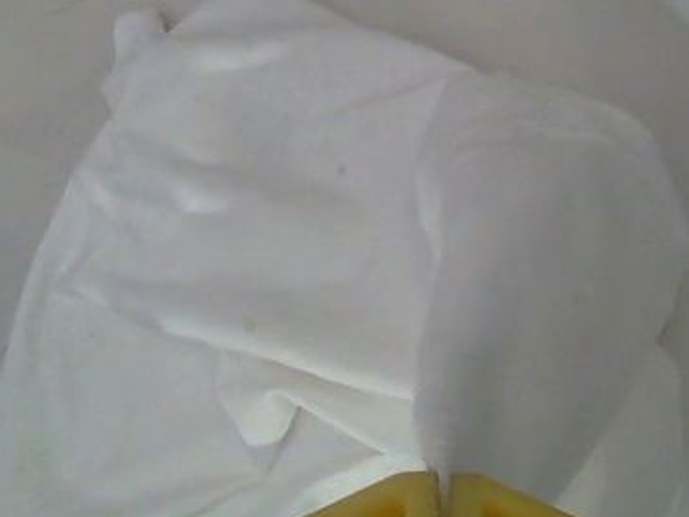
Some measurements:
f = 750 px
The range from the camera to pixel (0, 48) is 56.3 centimetres.
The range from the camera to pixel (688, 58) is 33.2 centimetres.
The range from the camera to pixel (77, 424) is 42.2 centimetres.
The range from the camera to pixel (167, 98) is 45.2 centimetres.
